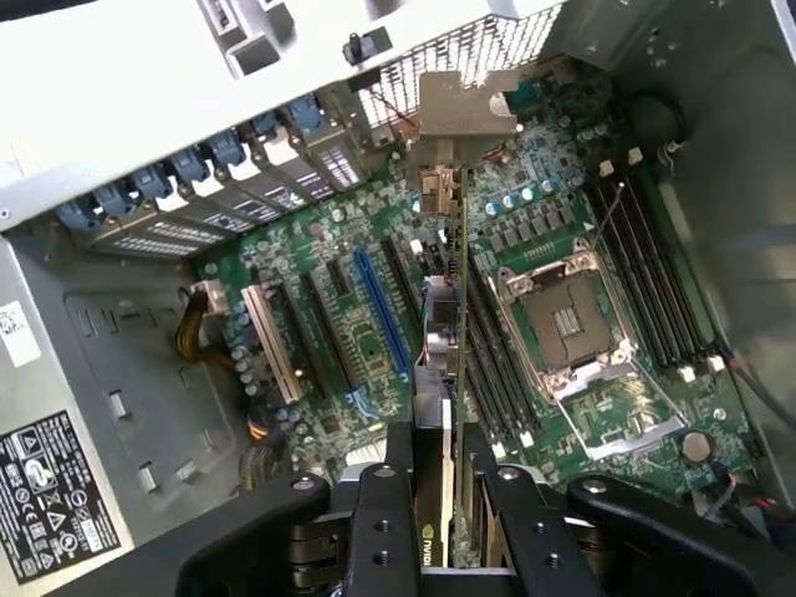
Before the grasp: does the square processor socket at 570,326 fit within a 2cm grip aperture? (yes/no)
No

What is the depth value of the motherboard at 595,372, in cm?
33.1cm

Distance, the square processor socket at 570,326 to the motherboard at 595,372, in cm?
3.5cm

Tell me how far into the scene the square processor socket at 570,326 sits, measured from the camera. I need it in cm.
33.7cm

